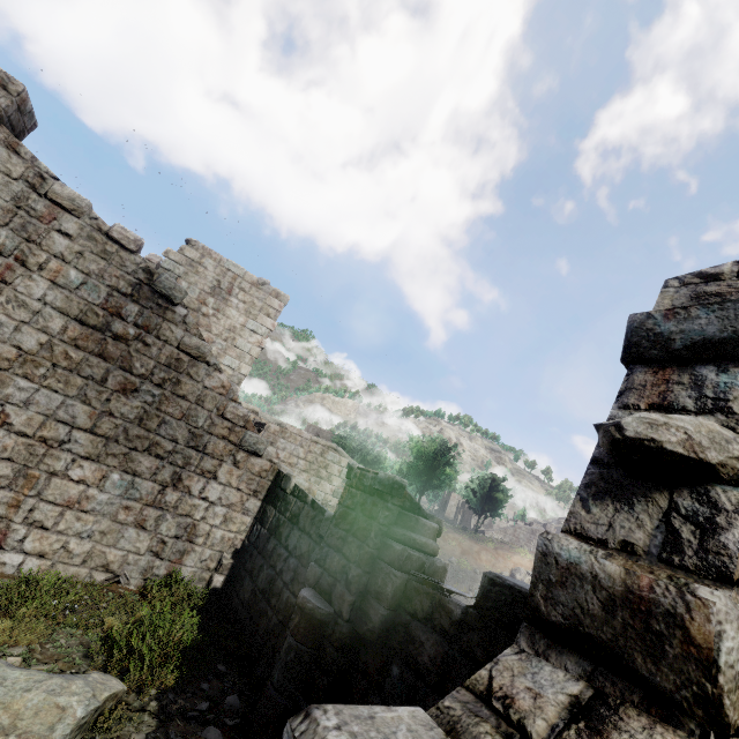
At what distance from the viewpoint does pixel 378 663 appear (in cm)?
473

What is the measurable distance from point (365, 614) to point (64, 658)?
4327 millimetres

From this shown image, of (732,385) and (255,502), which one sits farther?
(255,502)

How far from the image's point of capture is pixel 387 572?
5.11 metres

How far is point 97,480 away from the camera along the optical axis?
25.2 feet

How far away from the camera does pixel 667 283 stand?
3.38 meters

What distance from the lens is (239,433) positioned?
9430 mm

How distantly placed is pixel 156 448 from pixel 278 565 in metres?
3.77

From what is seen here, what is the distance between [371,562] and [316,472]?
1097 cm

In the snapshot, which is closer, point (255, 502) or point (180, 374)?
point (180, 374)

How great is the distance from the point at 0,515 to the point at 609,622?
9.59 metres

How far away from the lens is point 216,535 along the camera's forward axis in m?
8.98

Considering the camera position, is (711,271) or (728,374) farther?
(711,271)

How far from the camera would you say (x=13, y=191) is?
7262 mm

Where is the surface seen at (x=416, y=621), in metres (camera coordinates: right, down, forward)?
(0.59, 3.16, 4.62)

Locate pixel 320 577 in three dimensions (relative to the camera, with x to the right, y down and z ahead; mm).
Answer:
(-779, 3307, 5863)

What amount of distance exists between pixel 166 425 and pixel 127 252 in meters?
3.99

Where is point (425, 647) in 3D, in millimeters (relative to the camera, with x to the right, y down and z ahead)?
(662, 3285, 4371)

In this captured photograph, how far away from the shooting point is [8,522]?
22.6ft

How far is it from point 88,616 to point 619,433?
26.6ft

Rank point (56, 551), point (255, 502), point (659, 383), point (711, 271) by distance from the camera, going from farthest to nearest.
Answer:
point (255, 502)
point (56, 551)
point (711, 271)
point (659, 383)

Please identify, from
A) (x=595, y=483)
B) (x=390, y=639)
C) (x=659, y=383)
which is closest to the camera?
(x=595, y=483)

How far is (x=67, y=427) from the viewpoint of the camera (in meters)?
7.45
